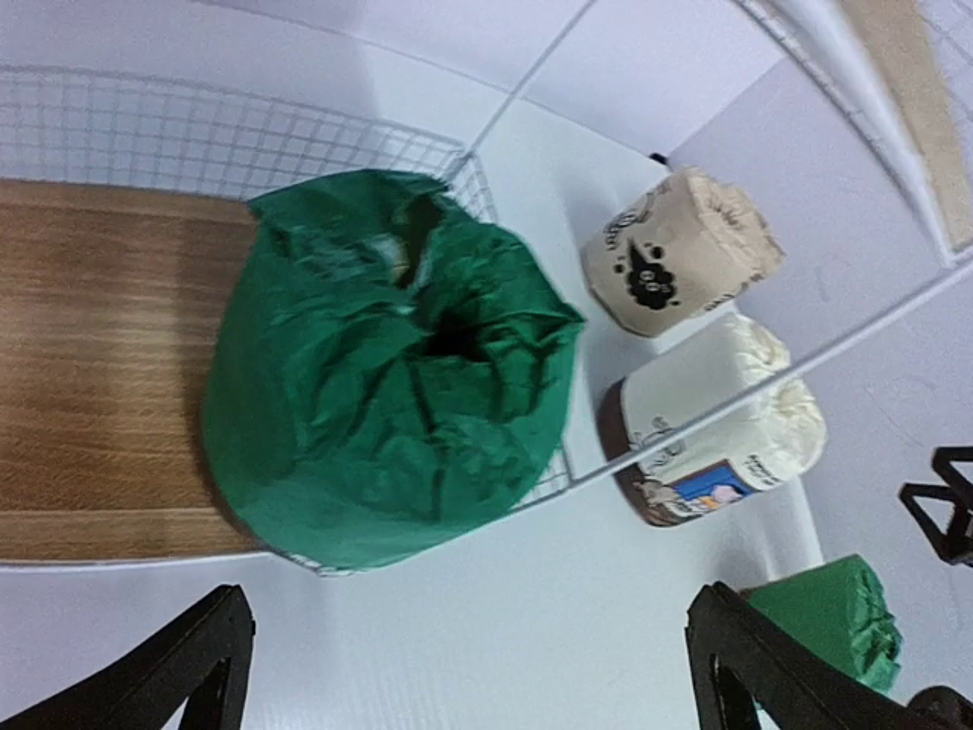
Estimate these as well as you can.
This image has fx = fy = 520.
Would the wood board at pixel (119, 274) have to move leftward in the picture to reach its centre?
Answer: no
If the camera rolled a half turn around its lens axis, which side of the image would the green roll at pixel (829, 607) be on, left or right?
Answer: left
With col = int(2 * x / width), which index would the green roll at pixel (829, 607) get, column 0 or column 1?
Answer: column 1
